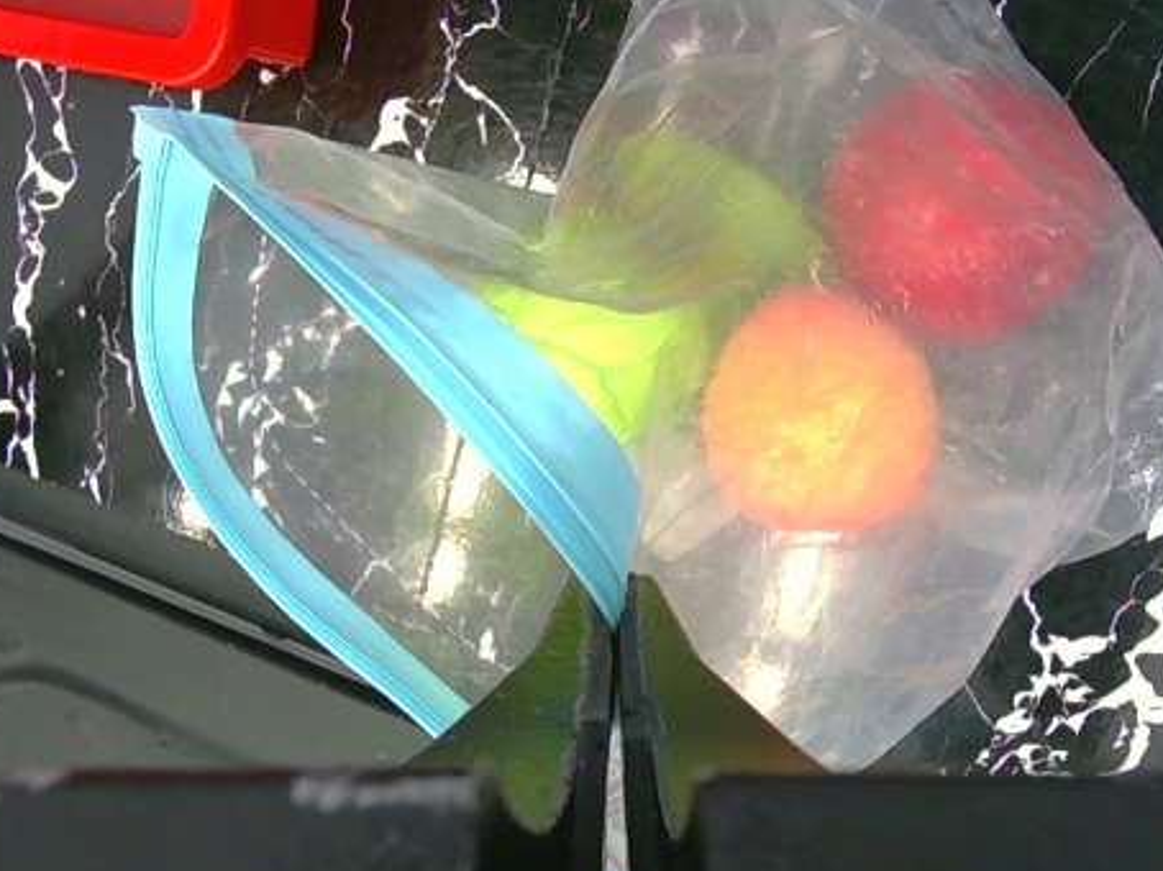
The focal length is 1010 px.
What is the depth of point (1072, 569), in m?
0.345
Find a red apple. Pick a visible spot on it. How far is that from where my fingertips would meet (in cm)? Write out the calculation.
Where the fingertips would meet: at (615, 590), depth ≈ 14.9 cm
Red apple: at (967, 185), depth ≈ 32.6 cm
Forward = object depth − fingertip depth = 32.6 − 14.9 = 17.7 cm
Right of the fingertips ≈ 11.2 cm
Down from the fingertips ≈ -10.9 cm
Straight-line distance = √(forward² + right² + down²) = √(17.7² + 11.2² + (-10.9)²) = 23.6 cm
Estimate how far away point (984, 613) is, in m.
0.346
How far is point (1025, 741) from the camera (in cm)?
36.1
